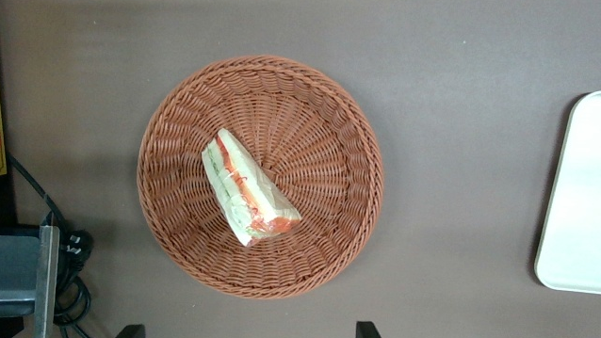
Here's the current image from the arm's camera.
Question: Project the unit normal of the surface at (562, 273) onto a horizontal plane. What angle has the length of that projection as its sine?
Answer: 1 degree

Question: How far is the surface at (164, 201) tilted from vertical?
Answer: 30 degrees

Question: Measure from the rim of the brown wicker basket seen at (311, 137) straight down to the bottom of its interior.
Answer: 4 centimeters

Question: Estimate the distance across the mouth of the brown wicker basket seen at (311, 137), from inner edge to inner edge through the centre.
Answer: 28 centimeters

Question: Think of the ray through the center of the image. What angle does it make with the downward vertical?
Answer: 7 degrees

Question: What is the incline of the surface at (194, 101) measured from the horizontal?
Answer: 63 degrees

